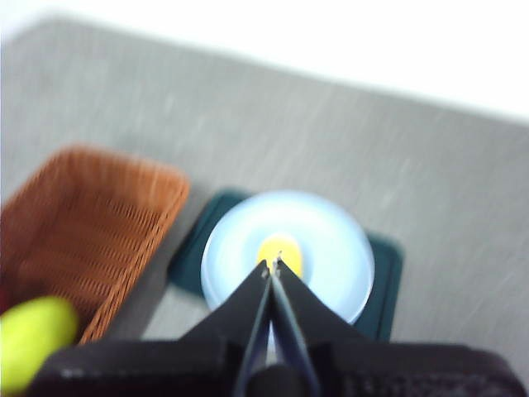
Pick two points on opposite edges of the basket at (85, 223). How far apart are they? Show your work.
Real size ~ 19.0 cm
Opposite edges: (38, 295), (124, 156)
Apparent size = sqrt((124 - 38)**2 + (295 - 156)**2) = 163 px
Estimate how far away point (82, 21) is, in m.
0.852
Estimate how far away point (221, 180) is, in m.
0.560
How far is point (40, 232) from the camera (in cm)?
47.2
